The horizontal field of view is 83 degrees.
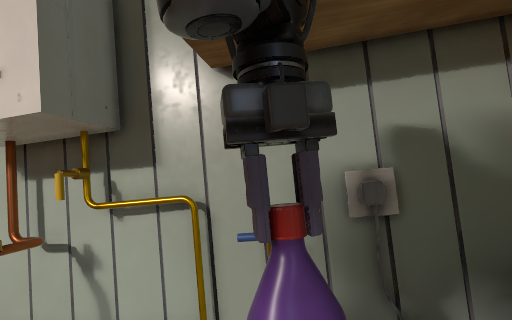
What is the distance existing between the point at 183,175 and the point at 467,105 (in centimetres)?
54.2

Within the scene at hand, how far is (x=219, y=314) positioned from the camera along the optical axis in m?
0.569

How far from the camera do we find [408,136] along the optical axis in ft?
1.691

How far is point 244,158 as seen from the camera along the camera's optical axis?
25.5cm

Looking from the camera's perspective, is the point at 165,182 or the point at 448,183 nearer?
the point at 448,183

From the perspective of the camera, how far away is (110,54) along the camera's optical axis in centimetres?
62.7

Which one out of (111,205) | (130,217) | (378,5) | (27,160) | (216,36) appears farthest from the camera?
(27,160)

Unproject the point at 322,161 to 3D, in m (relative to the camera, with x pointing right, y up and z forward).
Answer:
(0.125, -0.003, 0.544)

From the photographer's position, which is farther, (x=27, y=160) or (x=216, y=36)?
(x=27, y=160)

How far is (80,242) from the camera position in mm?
642

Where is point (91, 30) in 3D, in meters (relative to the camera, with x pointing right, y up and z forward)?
(-0.330, 0.260, 0.578)

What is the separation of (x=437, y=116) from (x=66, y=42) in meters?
0.670

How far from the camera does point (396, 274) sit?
0.508 meters

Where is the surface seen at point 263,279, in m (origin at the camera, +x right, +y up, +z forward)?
(0.006, -0.103, 0.249)

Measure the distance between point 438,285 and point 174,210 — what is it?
506 millimetres

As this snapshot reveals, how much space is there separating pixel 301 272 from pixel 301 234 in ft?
0.099

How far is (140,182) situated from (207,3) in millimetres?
511

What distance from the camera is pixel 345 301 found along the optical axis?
52.3 centimetres

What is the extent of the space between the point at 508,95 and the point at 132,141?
71.3cm

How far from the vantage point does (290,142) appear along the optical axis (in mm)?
280

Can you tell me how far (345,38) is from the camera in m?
0.520

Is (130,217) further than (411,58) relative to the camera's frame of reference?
Yes

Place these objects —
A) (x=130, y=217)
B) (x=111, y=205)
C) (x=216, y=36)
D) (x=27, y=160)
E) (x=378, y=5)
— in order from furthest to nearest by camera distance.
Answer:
(x=27, y=160), (x=130, y=217), (x=111, y=205), (x=378, y=5), (x=216, y=36)
